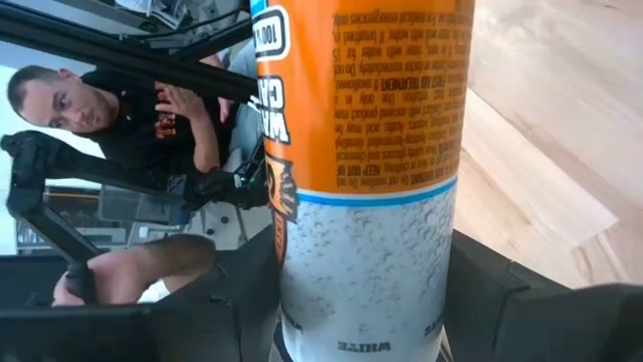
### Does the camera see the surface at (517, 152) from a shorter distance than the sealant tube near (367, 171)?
No.

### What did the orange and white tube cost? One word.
Unknown

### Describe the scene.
A printed cylindrical container is held between dark gripper jaws close to the camera. A person in a dark shirt sits in the background among black bars or arms. The view is turned on its side, with a pale surface to the right.

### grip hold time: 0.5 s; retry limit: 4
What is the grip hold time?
The grip hold time is 0.5 s.

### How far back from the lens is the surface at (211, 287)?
6.4 cm.

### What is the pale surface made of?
It looks like light-coloured wood.

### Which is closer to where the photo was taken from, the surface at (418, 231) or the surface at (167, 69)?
The surface at (418, 231).

